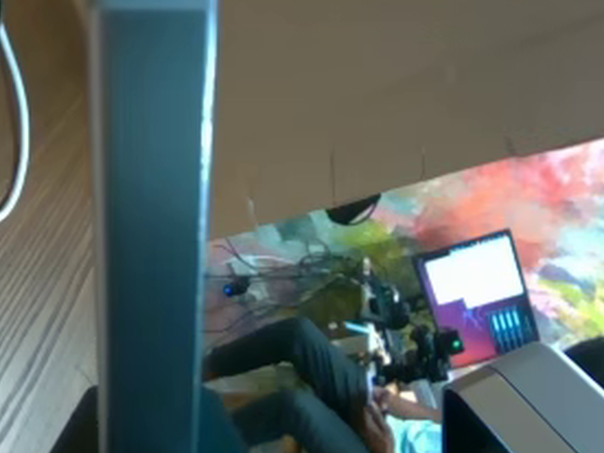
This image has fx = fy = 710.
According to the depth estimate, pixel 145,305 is 57 mm from the camera.
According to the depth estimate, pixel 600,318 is 2789 mm from the camera.
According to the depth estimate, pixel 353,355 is 2140 mm from the camera.
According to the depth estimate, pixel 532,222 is 2611 mm from the camera.
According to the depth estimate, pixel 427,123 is 898 mm from the camera.
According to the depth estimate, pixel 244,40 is 839 mm from the camera.
